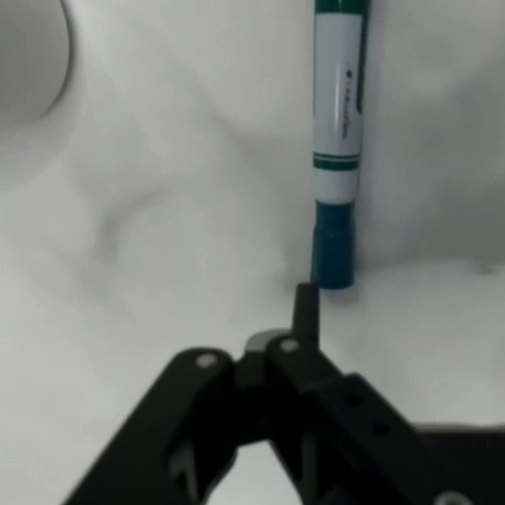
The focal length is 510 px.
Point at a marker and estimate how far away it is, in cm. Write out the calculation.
Pixel: (338, 105)
Opposite edges: (313, 144), (362, 144)
Size in pixels = 362 - 313 = 49 px
True size: about 1.7 cm
Depth = focal length * true size / size in pixels = 510 * 1.7 / 49 = 17.7 cm
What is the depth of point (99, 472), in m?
0.084
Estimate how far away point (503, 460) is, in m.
0.089
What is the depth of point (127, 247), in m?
0.227
